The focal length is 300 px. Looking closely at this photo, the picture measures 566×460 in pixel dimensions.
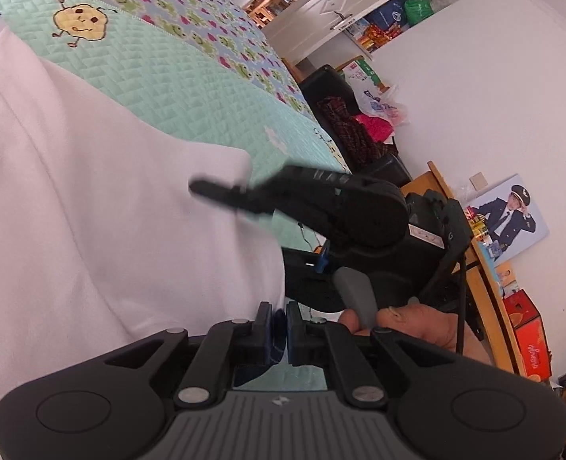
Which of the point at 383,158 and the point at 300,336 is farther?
the point at 383,158

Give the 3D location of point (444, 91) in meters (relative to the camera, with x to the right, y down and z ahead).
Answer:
(0.945, -0.814, 1.415)

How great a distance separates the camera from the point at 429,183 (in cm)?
102.3

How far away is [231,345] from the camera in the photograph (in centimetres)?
8.7

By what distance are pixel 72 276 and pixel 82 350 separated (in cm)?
3.6

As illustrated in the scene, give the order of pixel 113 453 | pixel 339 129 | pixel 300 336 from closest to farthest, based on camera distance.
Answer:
pixel 113 453
pixel 300 336
pixel 339 129

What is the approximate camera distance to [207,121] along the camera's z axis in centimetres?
29.1

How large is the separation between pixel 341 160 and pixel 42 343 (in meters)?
0.593

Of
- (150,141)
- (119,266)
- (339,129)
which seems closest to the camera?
(119,266)

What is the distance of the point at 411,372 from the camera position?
65 millimetres

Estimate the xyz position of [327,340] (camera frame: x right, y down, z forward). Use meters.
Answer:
(0.014, 0.034, 0.087)

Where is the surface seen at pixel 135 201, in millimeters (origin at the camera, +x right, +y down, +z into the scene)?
(-89, -17, 163)

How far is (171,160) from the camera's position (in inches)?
8.20

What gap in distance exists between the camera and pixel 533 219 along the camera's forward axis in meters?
1.090

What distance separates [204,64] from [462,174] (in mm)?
1422

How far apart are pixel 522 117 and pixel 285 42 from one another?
1.756 meters

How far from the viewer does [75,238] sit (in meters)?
0.127

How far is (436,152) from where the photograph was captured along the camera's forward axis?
142.0cm

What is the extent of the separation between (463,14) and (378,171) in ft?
5.259

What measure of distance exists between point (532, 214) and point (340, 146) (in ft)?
3.437

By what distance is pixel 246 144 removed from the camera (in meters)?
0.333

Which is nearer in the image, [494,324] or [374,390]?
[374,390]

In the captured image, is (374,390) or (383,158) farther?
(383,158)
